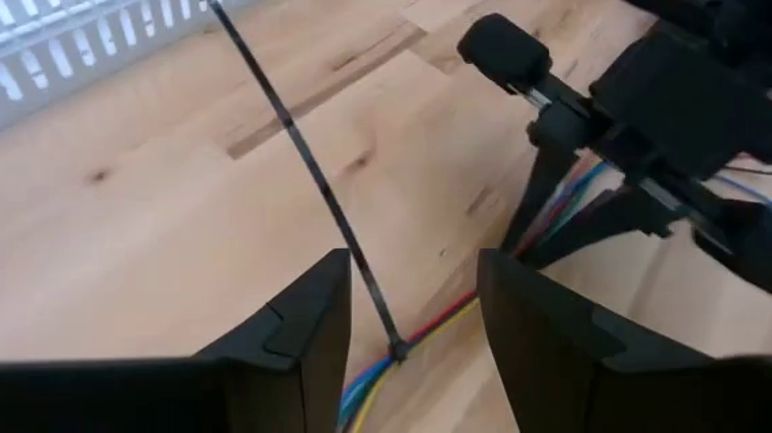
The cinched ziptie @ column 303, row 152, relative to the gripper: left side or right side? From the hand's current position, the cinched ziptie @ column 303, row 152 is to the left.
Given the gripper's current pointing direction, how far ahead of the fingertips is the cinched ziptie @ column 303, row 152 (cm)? The fingertips would draw level with the cinched ziptie @ column 303, row 152 after a forward move of 16.3 centimeters.
